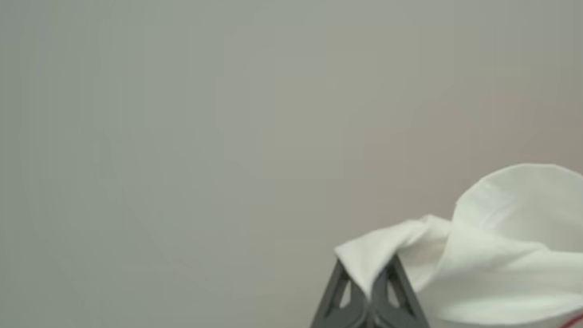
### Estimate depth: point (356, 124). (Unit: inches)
12.6 inches.

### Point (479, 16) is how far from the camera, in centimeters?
29.8 centimeters.

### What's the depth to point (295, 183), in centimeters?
33.2 centimeters.

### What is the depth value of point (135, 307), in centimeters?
36.3 centimeters.

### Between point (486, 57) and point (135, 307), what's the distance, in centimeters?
36.5 centimeters.

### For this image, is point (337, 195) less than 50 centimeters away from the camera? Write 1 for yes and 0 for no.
1

